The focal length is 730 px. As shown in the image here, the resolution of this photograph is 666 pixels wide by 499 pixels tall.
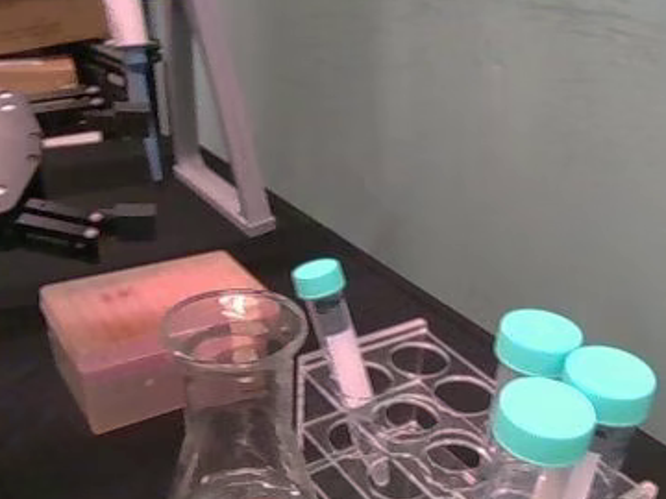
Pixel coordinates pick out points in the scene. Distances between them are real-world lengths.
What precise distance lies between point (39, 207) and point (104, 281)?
114 mm

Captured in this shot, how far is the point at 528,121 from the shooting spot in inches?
35.35

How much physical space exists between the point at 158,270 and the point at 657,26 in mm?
566

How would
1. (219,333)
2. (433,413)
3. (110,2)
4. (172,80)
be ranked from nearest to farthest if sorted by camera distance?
(219,333) → (433,413) → (110,2) → (172,80)

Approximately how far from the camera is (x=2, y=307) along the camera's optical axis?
0.52 meters

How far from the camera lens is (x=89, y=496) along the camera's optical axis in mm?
363

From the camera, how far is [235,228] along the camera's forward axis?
656mm

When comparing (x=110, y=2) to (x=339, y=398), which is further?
(x=110, y=2)

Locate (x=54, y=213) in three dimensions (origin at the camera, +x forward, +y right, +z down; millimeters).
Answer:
(342, -123, -16)

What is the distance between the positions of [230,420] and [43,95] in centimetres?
24.2

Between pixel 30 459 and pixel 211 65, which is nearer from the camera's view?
pixel 30 459

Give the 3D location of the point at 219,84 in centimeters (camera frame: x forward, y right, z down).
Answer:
(60.0, -8.9, -13.2)

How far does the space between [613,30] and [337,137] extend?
1.935 ft

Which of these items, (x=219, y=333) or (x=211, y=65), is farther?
(x=211, y=65)

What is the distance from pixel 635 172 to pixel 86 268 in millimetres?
570

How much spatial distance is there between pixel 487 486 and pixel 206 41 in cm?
43.4

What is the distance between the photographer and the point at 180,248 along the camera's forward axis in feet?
2.02

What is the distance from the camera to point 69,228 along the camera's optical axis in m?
0.34

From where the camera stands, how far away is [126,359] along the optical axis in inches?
15.54

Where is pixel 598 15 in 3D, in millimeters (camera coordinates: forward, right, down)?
(779, 291, -258)

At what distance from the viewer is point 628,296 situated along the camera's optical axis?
83.0 cm

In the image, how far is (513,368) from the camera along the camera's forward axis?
28.2 cm

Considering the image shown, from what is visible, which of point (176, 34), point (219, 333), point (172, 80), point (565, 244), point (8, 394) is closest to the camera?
point (219, 333)
